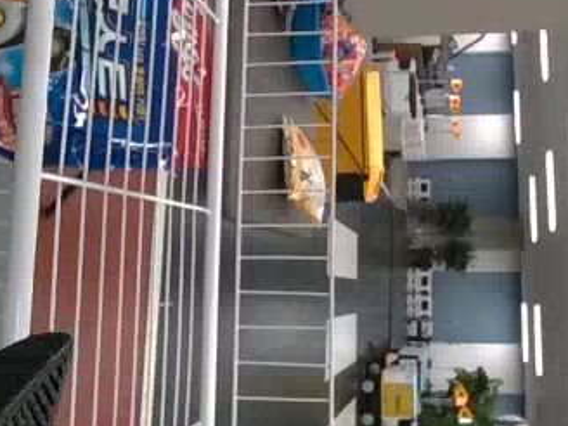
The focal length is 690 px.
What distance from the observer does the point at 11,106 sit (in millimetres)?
475

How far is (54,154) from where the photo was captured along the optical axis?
49.3cm

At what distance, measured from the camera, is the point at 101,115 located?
499mm

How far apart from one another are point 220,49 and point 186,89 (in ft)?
0.17

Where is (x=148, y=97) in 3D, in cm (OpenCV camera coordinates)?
(-10.0, -8.7, 51.3)

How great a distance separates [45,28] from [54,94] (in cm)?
16.1

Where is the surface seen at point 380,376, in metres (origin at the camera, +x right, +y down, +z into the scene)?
(0.988, 1.657, 7.060)

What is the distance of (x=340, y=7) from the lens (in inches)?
65.75

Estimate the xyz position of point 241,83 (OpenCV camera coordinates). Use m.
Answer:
(-0.072, -0.225, 1.182)

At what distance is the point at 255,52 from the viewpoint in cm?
128.0

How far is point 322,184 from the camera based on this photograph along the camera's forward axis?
1598mm

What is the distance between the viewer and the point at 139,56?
0.50 meters

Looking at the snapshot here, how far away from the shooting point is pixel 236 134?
3.815ft

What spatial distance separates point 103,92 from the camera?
0.49 meters
